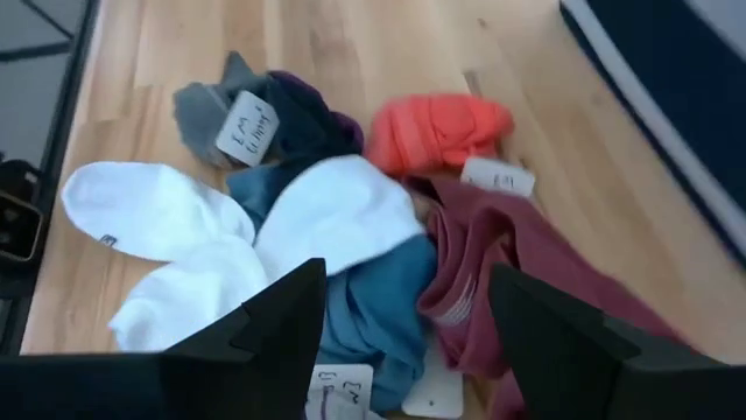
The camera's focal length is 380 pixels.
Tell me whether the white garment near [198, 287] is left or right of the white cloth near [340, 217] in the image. left
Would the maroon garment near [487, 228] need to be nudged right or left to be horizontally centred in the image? left
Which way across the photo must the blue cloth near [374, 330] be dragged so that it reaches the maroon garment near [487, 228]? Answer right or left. right
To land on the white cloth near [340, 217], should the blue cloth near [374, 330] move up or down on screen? up
